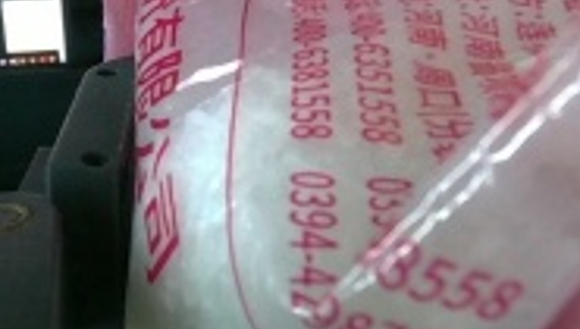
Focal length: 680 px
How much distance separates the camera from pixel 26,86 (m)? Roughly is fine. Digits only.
2.12
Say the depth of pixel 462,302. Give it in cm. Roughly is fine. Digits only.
7
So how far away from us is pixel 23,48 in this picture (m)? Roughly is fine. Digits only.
1.96
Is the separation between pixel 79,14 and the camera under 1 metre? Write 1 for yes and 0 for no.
0
